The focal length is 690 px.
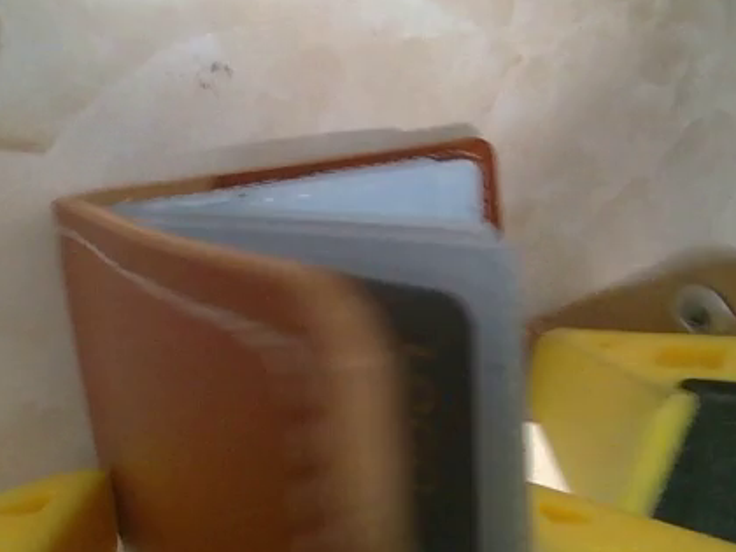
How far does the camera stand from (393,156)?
0.13 m

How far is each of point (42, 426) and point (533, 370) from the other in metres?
0.09

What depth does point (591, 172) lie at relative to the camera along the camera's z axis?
159 mm

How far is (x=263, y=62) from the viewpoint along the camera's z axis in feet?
0.37

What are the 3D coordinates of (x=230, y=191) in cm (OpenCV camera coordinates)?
(-2.3, -1.4, 11.2)

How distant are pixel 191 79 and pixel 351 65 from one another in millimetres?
30

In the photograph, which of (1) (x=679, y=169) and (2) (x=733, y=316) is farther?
(1) (x=679, y=169)

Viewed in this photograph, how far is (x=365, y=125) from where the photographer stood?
125 millimetres

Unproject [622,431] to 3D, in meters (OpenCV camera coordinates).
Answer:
(0.039, 0.024, 0.113)

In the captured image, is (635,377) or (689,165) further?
(689,165)

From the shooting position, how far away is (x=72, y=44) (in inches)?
3.76

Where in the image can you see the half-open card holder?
(249, 409)

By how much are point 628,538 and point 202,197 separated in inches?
2.96

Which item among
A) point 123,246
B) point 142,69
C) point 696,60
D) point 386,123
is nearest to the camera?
point 123,246

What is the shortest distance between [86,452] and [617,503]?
0.08 metres

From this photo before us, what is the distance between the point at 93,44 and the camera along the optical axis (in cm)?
9.7

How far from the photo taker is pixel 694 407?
0.10 metres

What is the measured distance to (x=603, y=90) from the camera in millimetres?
158
